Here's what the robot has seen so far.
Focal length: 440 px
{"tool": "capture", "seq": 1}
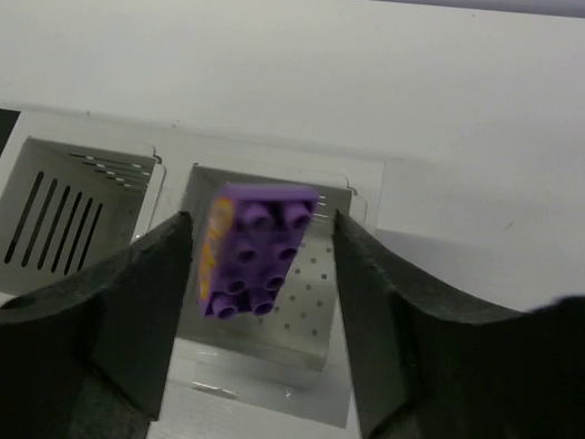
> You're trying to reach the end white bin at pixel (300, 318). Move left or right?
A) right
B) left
A)
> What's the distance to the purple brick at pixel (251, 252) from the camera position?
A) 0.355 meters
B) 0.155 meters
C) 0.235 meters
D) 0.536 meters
B)
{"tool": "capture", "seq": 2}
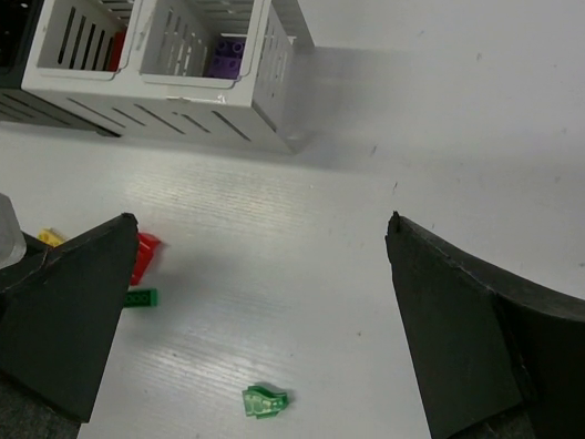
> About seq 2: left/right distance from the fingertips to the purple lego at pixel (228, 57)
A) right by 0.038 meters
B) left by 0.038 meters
B)
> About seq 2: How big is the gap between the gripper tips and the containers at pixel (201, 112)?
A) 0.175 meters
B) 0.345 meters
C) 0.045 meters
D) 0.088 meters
A)
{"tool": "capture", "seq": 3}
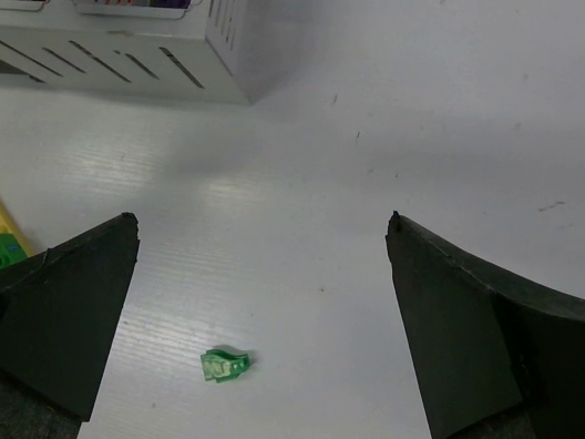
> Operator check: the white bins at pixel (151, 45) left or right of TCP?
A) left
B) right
A)
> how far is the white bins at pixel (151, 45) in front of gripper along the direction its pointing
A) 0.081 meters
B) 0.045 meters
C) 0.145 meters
C)
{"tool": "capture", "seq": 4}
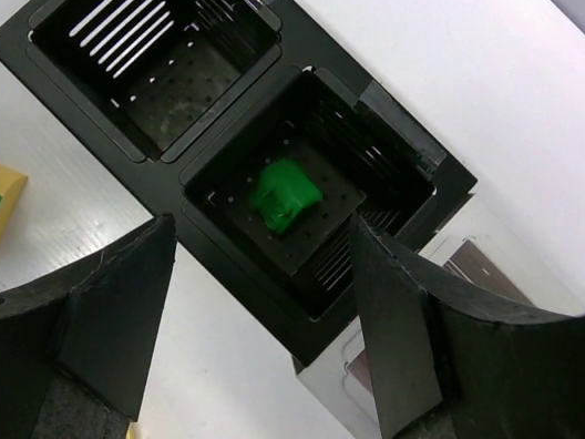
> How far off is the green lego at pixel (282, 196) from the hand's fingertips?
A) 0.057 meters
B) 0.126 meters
B)
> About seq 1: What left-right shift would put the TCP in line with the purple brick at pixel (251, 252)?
Left by 0.003 meters.
